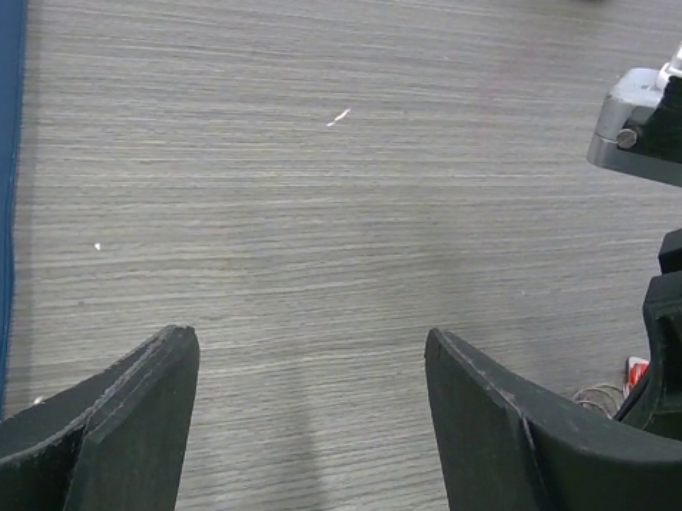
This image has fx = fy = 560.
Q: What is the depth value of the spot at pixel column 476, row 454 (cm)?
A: Approx. 10 cm
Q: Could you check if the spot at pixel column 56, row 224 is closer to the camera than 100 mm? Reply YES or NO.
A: NO
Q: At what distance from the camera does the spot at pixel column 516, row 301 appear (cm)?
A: Approx. 30 cm
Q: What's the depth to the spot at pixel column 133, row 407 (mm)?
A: Approx. 97 mm
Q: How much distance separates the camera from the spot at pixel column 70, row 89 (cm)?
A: Approx. 29 cm
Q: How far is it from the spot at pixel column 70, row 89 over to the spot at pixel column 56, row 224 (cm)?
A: Approx. 8 cm
